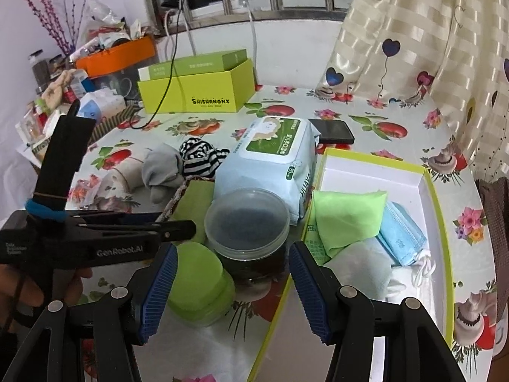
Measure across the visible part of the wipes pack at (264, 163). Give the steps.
True size ≈ 9.7 cm
Edges: (228, 155), (313, 175)
Size in the image = √((313 - 228)² + (175 - 155)²) = 87 px
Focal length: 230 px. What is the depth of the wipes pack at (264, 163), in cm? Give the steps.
Distance from the camera = focal length · true size / size in the image = 230 · 9.7 / 87 = 25.6 cm
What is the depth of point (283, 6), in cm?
47.9
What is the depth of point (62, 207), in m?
0.12
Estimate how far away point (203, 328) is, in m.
0.17
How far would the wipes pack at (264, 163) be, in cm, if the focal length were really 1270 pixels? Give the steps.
Distance from the camera = focal length · true size / size in the image = 1270 · 9.7 / 87 = 141.6 cm
